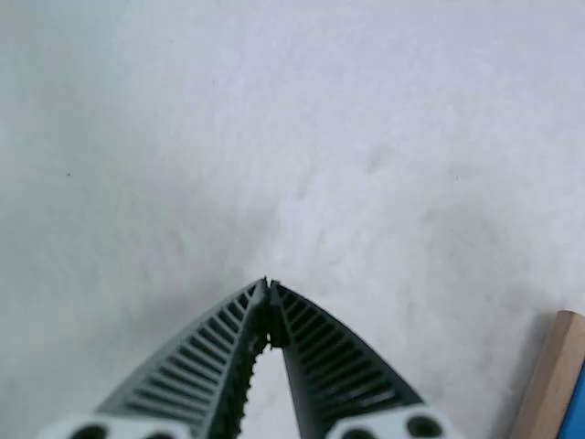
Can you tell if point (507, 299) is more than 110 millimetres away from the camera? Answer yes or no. yes
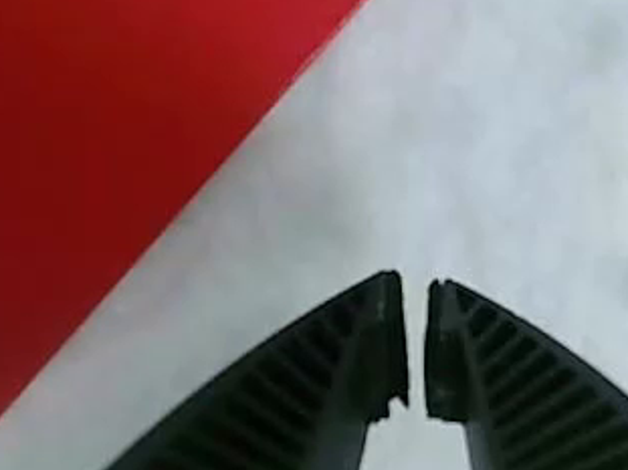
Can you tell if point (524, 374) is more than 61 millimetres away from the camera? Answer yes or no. yes
